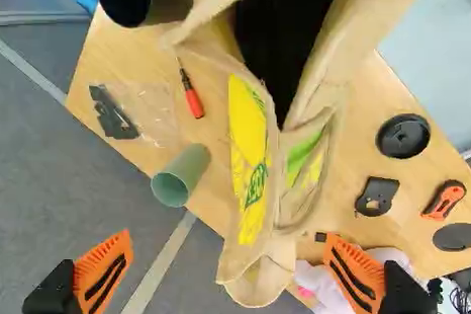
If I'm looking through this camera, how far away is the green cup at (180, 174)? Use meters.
Roughly 0.497 m.
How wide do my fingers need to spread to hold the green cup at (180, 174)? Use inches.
Roughly 2.9 in.
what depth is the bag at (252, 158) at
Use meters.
Roughly 0.454 m.
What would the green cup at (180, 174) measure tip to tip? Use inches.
Roughly 6.8 in.
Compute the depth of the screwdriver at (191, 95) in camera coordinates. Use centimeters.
Roughly 54.9 cm.
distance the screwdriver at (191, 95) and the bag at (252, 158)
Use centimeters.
Roughly 22.1 cm.
